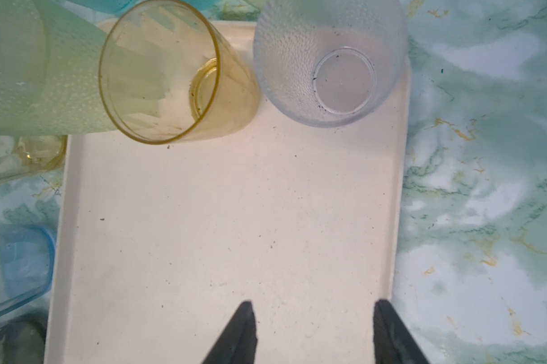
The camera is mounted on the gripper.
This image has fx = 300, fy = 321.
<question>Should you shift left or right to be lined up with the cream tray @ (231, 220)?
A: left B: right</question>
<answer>A</answer>
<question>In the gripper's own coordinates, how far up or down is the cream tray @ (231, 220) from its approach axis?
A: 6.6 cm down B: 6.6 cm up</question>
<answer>A</answer>
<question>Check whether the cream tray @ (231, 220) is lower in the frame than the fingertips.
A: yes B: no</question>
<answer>B</answer>
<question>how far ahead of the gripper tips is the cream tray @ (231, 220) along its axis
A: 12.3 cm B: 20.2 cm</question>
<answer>A</answer>
